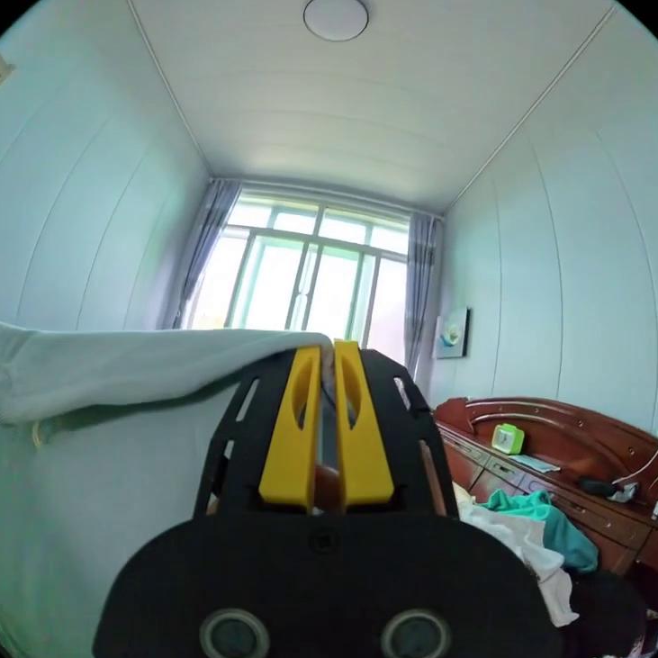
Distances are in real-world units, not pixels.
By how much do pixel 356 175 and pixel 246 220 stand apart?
1323 millimetres

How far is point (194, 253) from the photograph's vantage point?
244.9 cm

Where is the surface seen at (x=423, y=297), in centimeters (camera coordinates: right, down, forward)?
(97.5, -33.7, 250.4)

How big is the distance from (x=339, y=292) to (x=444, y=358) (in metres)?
1.225

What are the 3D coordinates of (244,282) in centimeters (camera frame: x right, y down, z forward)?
(-88.7, -50.0, 255.6)

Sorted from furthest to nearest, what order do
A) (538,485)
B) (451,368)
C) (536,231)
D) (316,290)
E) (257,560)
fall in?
(316,290)
(451,368)
(536,231)
(538,485)
(257,560)

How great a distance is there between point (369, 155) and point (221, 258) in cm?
185.0

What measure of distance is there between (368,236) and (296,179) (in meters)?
1.045

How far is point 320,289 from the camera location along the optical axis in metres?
2.596

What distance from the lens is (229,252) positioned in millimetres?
2610

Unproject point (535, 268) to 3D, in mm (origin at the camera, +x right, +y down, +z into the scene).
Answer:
(1254, -398, 1220)

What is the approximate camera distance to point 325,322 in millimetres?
2531

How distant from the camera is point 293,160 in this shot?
232.8 centimetres

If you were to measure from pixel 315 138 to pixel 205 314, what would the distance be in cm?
203.5

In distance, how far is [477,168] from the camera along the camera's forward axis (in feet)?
6.220

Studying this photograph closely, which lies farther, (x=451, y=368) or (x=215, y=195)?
(x=215, y=195)

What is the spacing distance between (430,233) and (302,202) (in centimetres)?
148.9

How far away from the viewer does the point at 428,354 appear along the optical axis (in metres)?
2.415

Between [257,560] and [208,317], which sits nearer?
[257,560]

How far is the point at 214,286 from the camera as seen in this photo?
250.2 cm

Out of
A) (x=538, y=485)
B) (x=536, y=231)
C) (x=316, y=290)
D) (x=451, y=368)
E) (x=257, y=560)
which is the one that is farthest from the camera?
(x=316, y=290)

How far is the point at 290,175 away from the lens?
2.541 metres
